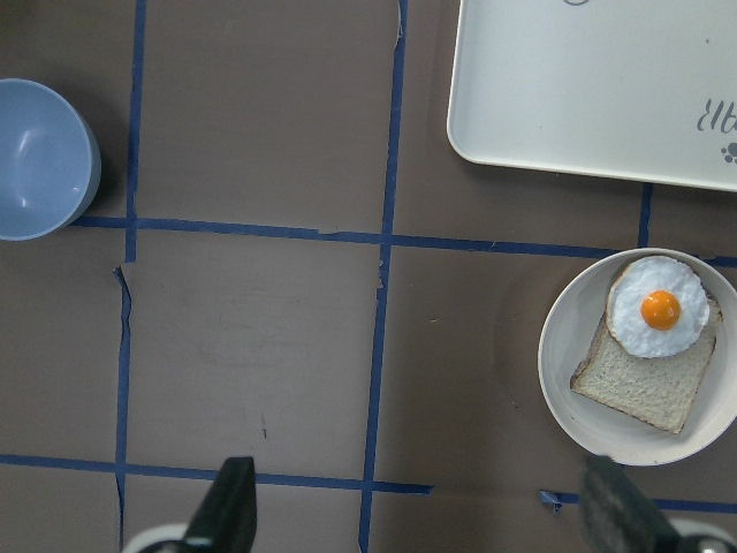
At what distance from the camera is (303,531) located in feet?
1.713

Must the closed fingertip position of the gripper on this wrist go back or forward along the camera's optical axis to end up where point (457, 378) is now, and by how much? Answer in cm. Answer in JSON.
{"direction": "forward", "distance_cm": 35.0}

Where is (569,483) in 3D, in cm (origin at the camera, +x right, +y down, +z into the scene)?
(19.0, 20.1, 51.6)

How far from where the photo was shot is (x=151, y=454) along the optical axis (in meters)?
0.519

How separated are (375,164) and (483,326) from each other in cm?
18.4

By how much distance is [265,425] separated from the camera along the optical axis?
20.30 inches

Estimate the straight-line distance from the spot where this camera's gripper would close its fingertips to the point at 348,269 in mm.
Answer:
353

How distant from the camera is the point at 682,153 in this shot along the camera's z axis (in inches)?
19.46

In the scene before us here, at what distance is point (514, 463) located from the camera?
0.515 m

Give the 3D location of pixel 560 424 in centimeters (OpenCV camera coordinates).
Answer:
(16.9, 13.5, 48.2)

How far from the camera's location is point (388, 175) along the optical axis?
0.499 m

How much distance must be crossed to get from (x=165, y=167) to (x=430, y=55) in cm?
26.8

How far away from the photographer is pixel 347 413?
51.4cm

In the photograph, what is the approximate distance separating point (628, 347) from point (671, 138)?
0.650 feet

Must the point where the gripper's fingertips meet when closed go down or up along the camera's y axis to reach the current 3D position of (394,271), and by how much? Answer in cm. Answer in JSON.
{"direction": "up", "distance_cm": 6.3}

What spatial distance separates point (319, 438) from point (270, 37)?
381 mm

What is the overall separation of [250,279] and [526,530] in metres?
0.363

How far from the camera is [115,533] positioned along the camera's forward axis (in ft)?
1.719

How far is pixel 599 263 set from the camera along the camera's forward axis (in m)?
0.472

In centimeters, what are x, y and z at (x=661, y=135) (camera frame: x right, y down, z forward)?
(26.7, -13.0, 49.4)

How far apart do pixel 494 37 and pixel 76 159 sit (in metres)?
0.404

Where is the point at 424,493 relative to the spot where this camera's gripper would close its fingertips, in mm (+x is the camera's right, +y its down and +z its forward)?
(38, 154, 358)
